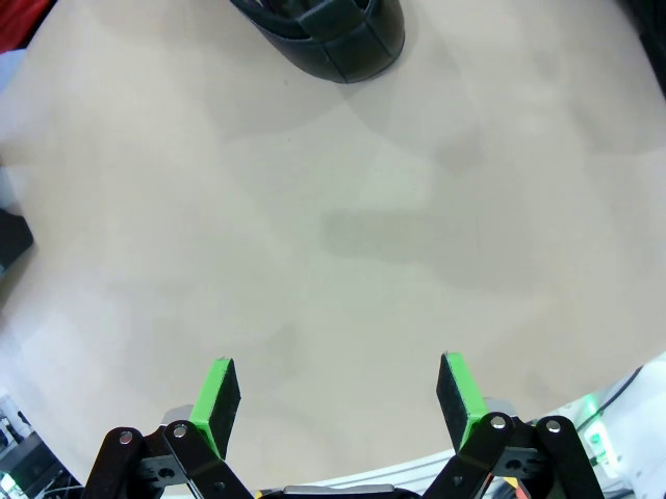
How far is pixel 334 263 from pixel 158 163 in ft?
0.546

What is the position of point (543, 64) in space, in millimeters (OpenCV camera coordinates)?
(137, -125, 195)

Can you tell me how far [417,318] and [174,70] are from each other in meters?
0.270

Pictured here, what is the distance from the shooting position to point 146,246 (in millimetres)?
312

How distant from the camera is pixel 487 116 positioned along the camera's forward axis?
8.54 inches

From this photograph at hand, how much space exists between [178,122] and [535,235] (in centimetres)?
27.8

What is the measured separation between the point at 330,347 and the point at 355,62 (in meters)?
0.214

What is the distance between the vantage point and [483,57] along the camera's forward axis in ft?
0.671

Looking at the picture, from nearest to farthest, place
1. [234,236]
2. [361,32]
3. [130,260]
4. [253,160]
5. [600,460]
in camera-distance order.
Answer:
[361,32], [253,160], [234,236], [130,260], [600,460]

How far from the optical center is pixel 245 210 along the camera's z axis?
278 millimetres

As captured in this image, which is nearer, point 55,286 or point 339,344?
point 339,344

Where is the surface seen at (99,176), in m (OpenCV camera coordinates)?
(-0.219, -0.076, 0.301)

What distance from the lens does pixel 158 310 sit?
0.333 metres

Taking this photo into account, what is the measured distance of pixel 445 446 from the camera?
0.309 metres

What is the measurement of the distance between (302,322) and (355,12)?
228 mm

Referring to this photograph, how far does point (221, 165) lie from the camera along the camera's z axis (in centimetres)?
27.0

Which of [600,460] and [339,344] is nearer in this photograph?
[339,344]

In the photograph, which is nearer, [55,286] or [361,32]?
[361,32]

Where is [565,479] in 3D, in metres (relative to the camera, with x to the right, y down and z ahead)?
(0.052, 0.050, 0.062)

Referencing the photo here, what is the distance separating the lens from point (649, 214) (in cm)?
20.5

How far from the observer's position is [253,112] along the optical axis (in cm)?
25.1

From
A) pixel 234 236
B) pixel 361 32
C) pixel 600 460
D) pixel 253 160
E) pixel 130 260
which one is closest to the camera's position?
pixel 361 32

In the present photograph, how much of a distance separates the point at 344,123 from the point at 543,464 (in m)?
0.222
